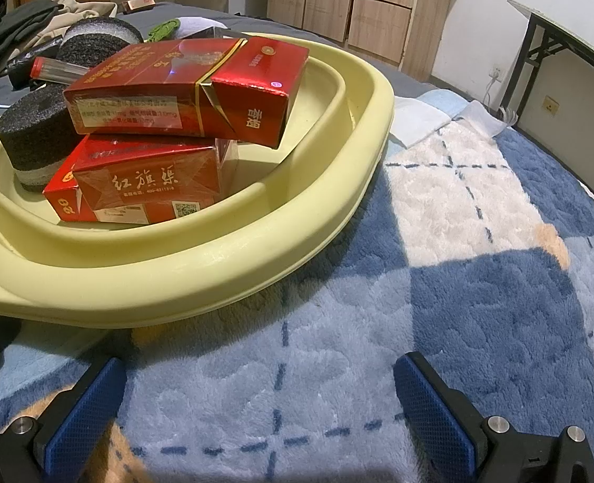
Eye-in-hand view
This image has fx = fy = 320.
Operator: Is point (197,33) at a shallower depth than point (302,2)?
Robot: yes
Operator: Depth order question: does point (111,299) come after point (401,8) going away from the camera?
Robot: no
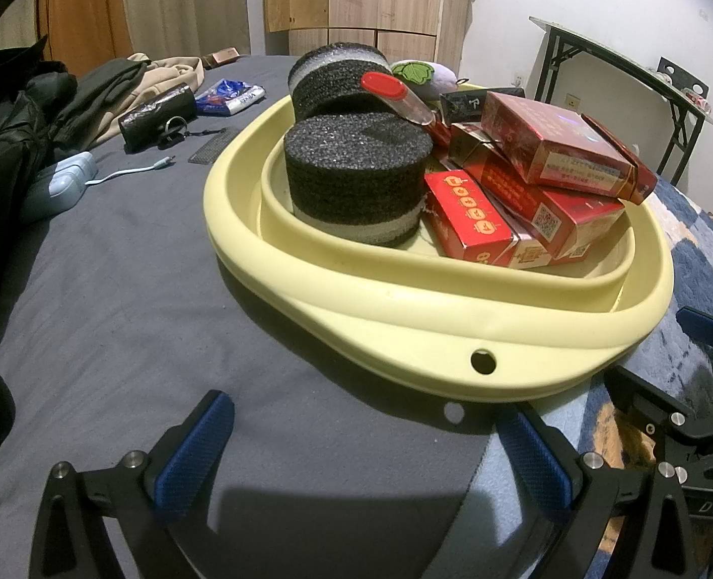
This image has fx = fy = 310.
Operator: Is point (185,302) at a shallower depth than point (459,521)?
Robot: no
